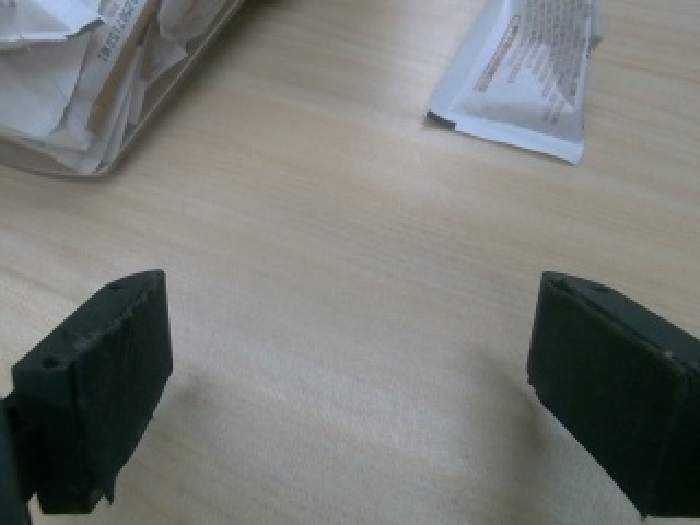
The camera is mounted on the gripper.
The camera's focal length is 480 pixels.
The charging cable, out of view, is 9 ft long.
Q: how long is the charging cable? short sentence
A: The charging cable is 9 ft long.
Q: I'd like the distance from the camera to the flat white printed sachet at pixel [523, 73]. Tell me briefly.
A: Around 16 centimetres.
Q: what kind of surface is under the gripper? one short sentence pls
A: It's a light wood-grain tabletop.
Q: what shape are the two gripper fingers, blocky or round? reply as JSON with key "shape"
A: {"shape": "blocky"}
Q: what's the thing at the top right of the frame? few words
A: white printed sachet
